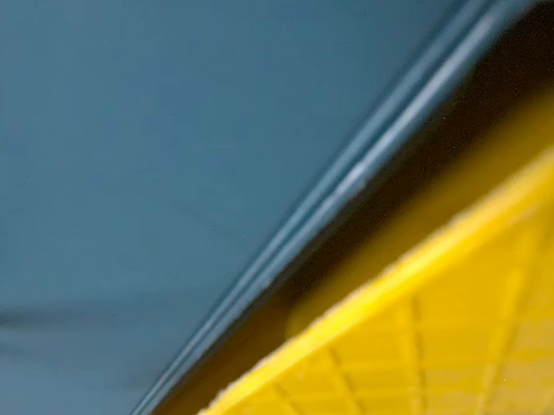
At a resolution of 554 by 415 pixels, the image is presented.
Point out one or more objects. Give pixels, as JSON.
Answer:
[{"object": "yellow drawer", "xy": [533, 311]}]

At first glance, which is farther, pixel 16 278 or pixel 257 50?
pixel 16 278

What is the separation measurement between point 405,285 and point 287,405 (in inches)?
1.58

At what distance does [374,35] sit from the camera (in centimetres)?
3.8

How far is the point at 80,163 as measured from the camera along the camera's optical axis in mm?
51

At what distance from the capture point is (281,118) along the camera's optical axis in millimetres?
45

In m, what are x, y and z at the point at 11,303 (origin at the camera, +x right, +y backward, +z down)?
(-0.039, -0.072, 0.015)

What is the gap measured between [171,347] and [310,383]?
2.9 centimetres

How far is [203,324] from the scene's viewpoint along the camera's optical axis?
72 millimetres

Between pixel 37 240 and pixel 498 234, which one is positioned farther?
pixel 37 240

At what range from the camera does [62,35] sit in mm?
43

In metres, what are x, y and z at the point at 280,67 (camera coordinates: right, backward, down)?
(0.001, -0.041, -0.012)

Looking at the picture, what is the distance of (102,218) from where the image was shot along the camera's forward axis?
0.056m

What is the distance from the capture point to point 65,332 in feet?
0.258

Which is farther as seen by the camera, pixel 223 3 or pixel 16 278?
pixel 16 278

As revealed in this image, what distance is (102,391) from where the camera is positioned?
100 millimetres

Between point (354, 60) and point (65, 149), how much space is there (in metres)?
0.031
